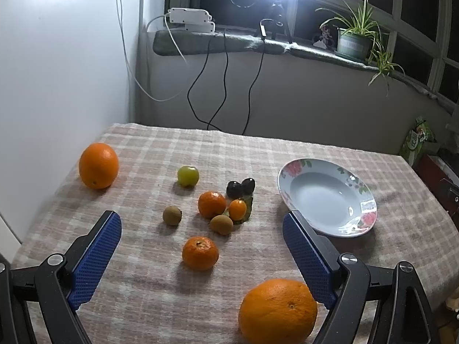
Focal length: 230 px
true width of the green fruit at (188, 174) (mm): 34
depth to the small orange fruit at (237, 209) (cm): 28.7
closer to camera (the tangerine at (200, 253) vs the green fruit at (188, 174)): tangerine
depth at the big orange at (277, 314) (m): 0.134
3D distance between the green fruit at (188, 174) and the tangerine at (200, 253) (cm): 14.1
